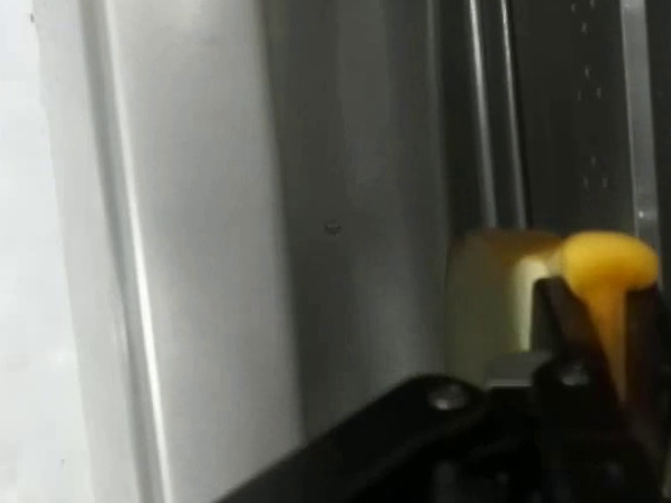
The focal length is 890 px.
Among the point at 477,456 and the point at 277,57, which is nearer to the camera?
the point at 477,456

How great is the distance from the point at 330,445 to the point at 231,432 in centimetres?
3.9

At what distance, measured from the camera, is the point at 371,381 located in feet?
1.264

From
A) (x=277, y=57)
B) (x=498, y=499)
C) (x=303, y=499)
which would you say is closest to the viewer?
(x=303, y=499)

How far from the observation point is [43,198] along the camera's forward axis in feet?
1.299

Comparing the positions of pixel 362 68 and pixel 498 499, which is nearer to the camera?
pixel 498 499

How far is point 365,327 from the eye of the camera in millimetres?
382

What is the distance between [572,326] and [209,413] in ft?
0.197

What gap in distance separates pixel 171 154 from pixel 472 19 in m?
0.246

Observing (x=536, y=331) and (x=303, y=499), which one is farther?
(x=536, y=331)

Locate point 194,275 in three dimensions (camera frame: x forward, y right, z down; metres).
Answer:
(0.141, -0.021, 0.004)

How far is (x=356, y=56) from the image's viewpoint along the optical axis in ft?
1.199

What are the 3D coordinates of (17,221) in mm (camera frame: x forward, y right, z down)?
(395, -132, -13)

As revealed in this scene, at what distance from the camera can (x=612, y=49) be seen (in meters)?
0.261

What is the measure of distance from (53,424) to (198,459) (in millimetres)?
281

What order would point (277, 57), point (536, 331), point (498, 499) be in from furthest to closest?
1. point (277, 57)
2. point (536, 331)
3. point (498, 499)

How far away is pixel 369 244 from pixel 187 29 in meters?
0.245

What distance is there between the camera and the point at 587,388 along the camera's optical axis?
121 millimetres

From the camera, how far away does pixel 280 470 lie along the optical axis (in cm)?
10.6

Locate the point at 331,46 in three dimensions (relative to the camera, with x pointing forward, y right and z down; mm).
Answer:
(363, -1, -83)

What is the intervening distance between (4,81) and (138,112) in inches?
10.90

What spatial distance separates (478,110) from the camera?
1.184ft

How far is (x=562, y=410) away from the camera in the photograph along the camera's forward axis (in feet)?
0.378
